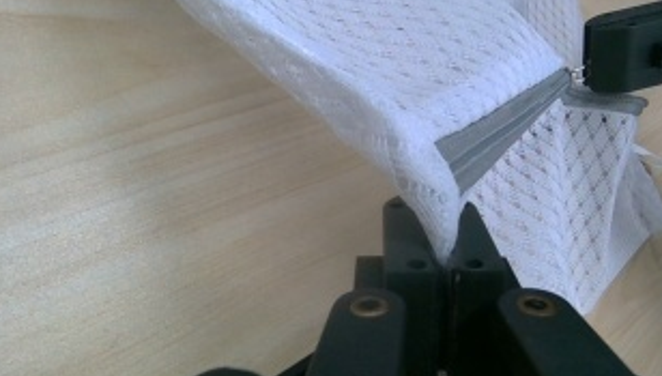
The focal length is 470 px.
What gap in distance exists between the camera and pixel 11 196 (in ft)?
0.405

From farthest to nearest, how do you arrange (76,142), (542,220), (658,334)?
1. (658,334)
2. (542,220)
3. (76,142)

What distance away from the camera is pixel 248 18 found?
0.101m

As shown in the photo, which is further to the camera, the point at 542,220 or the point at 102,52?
the point at 542,220

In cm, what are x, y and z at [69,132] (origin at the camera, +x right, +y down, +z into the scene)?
(-7.0, -1.5, 13.4)

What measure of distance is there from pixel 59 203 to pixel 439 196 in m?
0.099

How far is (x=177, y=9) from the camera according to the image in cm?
16.2

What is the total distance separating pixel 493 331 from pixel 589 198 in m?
0.147

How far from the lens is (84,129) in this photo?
5.36 inches

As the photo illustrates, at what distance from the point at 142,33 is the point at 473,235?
0.400 feet

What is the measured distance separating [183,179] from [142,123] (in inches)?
0.79

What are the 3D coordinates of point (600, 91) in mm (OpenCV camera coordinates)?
(94, -34, 154)

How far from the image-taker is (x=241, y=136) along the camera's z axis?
0.159 m

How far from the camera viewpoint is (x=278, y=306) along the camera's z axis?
0.146m

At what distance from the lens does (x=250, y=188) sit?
15.4 cm

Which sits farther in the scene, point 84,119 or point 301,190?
point 301,190

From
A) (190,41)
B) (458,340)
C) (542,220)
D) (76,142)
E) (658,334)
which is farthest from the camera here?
(658,334)

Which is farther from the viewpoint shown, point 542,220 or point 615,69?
point 542,220

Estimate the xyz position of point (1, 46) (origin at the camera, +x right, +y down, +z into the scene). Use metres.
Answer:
(-0.086, -0.037, 0.133)

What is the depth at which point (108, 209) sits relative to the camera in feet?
0.435

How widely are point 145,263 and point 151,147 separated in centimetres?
3.4

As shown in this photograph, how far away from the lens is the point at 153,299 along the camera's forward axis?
0.428ft

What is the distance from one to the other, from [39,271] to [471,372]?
105 mm
